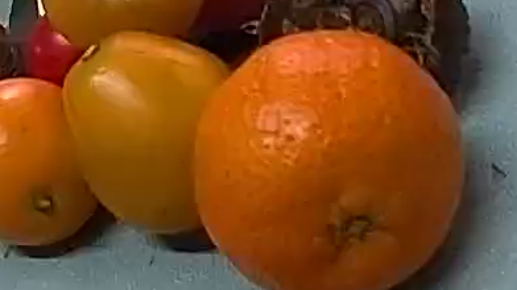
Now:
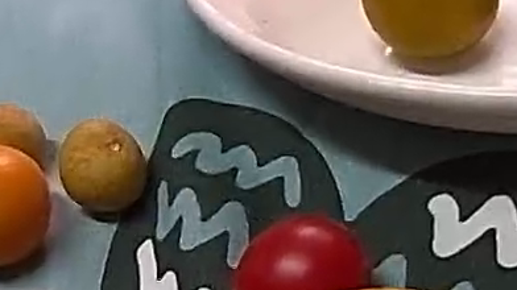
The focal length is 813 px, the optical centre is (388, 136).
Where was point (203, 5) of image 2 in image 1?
out of view
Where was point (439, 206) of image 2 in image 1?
out of view
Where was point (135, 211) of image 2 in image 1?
out of view
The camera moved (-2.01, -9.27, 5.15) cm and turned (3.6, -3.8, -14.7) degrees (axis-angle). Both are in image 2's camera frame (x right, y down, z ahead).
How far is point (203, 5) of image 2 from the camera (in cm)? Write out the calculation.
In image 1: out of view, so can't triangulate
Depth ≈ 22.3 cm
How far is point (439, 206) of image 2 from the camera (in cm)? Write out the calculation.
In image 1: out of view, so can't triangulate
Depth ≈ 20.5 cm
